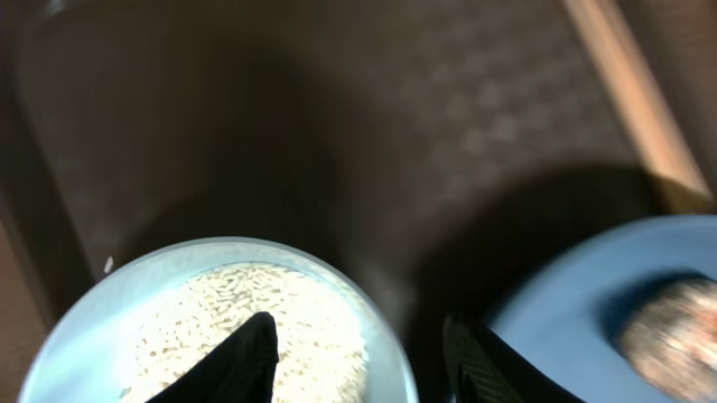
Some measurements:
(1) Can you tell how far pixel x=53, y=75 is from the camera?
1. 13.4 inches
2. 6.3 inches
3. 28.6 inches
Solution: 2
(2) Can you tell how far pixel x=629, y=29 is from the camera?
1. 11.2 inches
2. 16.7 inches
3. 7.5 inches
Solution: 3
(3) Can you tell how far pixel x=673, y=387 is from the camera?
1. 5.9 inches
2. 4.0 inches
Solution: 1
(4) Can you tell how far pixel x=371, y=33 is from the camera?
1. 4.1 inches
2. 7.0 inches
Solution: 2
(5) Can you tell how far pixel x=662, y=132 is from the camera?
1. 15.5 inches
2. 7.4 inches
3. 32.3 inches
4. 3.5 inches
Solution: 2
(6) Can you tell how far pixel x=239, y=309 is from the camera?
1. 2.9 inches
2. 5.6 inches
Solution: 2
